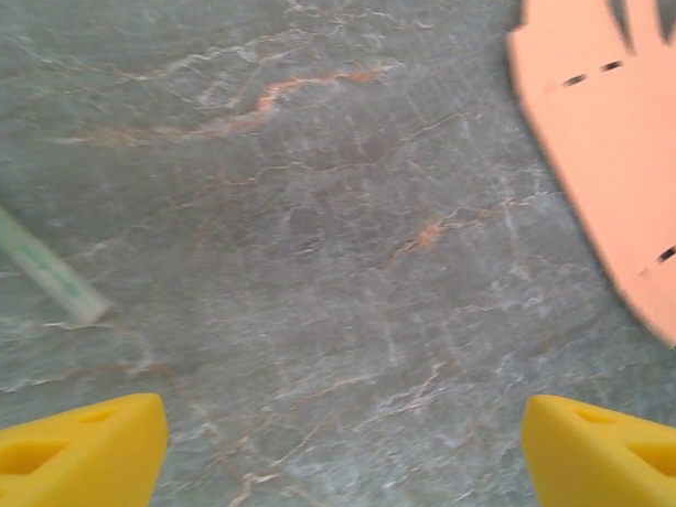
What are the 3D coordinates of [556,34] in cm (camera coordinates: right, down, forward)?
(16.1, -16.1, 31.7)

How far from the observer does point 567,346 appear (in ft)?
0.871

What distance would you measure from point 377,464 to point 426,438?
2.9 cm

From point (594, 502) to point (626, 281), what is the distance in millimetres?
271

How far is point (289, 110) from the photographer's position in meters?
0.230

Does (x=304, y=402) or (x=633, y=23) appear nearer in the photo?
(x=304, y=402)

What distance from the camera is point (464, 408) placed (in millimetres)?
230

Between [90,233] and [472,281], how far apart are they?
0.196m

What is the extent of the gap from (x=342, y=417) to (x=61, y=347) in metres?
0.124

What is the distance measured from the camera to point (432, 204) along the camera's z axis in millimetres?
251

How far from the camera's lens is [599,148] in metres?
0.311

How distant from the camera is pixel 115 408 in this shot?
0.269 ft

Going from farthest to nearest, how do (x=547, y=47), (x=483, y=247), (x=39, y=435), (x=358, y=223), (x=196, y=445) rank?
(x=547, y=47), (x=483, y=247), (x=358, y=223), (x=196, y=445), (x=39, y=435)

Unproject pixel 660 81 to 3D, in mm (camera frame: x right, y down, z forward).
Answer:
(260, -140, 348)

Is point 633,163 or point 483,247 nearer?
point 483,247

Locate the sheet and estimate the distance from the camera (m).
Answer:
(619, 154), 0.317 m

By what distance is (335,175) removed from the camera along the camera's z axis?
23.2 cm

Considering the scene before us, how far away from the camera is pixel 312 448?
19.7 centimetres
